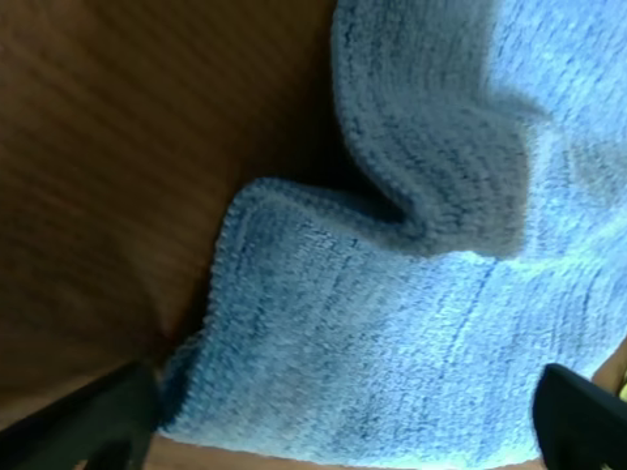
Which of these is closer to the viewer: point (567,402) or point (272,105)?
=> point (567,402)
What's the z-distance of point (370,260) from the camera, in centimeters?
=> 12.7
Taking 6 cm as the threshold, is point (0,362) beyond it from the camera?
=> yes
From where the camera stands, is point (391,321) or point (218,106) closer?
=> point (218,106)
Find the distance between point (470,210) and the camera. Report lengths in centimeters.
=> 10.5
Measure the straight-line distance from point (272,105) to point (391,321). Report lengths in centimeters.
=> 8.4
